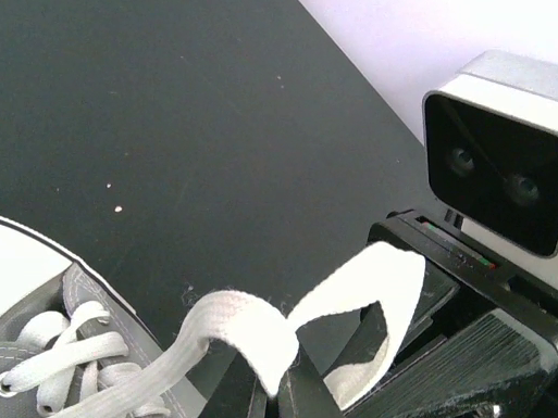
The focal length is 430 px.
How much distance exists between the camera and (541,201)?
0.10 m

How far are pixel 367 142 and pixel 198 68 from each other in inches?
9.52

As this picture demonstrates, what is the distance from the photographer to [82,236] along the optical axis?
242 mm

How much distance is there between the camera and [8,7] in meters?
0.29

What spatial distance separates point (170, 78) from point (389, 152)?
32.2 cm

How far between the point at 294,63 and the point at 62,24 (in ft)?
0.94

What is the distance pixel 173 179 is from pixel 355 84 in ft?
1.31

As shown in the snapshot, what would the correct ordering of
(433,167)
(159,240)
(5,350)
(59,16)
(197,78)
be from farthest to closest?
(197,78)
(59,16)
(159,240)
(5,350)
(433,167)

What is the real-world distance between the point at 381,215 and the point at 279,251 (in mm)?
177

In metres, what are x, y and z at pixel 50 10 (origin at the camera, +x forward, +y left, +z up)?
(0.319, 0.174, 0.151)

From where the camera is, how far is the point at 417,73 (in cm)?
64.5

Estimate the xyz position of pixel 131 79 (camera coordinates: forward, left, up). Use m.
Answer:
(0.335, 0.117, 0.102)

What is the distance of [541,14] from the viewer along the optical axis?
21.78 inches

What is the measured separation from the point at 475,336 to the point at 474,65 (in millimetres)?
72

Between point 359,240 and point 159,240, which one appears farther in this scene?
point 359,240

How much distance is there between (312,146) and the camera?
0.46 metres

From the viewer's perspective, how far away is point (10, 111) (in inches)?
10.01

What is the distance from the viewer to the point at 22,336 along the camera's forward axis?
0.505 ft

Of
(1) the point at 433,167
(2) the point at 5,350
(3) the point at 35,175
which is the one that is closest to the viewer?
(1) the point at 433,167

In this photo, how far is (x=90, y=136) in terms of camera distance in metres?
0.28

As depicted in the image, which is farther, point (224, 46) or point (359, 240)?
point (224, 46)

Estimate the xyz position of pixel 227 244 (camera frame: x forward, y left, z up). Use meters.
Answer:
(0.309, 0.037, -0.026)

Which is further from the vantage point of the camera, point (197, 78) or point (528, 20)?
point (528, 20)
